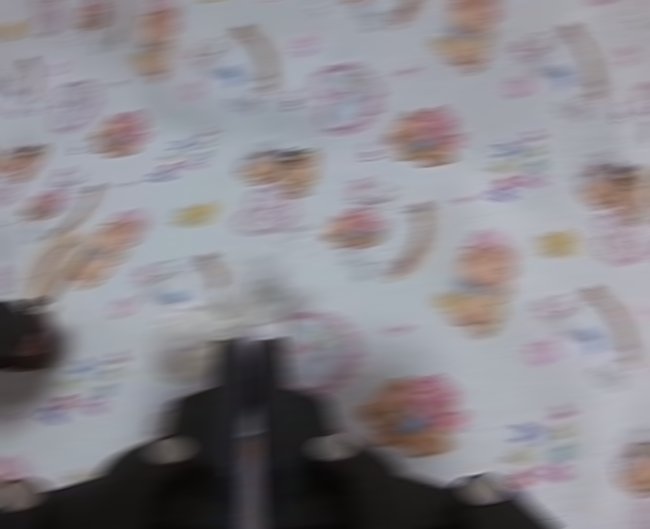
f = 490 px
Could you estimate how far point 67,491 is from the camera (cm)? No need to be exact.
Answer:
7
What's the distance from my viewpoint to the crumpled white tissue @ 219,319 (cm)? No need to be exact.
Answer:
15
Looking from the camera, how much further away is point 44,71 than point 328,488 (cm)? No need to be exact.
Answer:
19
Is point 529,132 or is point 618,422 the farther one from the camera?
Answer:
point 529,132
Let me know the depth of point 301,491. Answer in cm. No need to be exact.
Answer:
8
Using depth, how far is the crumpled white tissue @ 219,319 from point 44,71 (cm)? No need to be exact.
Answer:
24
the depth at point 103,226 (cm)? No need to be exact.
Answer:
22
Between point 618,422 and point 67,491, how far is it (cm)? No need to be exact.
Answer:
17
